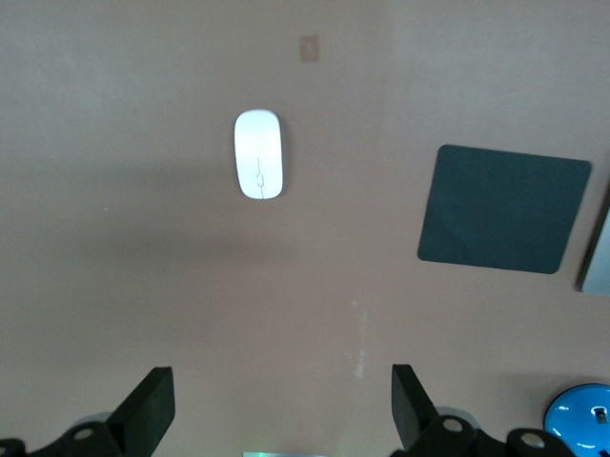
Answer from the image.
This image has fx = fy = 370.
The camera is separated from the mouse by 18 inches.
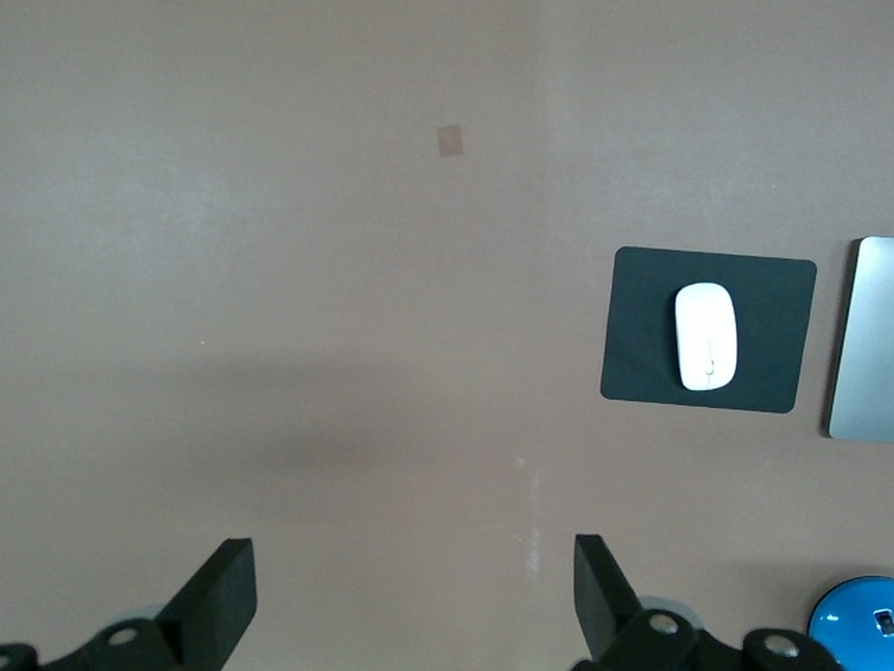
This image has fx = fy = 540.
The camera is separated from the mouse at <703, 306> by 21 inches.
